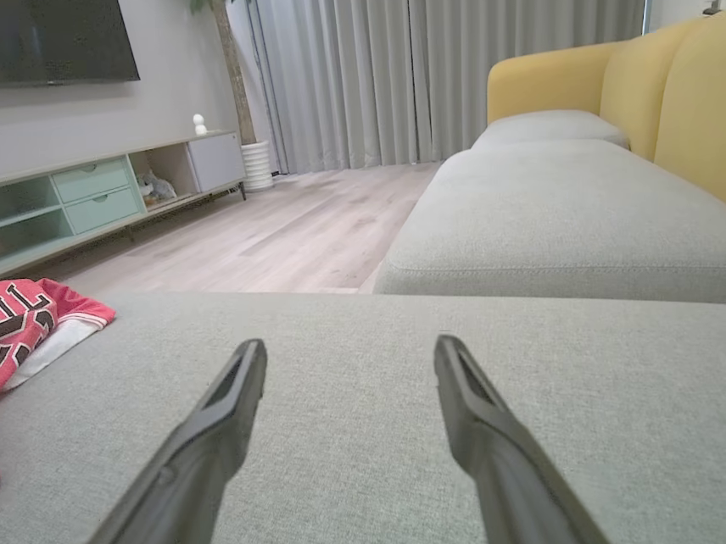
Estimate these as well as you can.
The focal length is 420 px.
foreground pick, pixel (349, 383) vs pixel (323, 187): pixel (349, 383)
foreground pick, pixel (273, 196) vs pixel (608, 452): pixel (608, 452)
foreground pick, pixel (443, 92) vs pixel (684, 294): pixel (684, 294)
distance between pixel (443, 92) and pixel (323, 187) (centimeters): 127
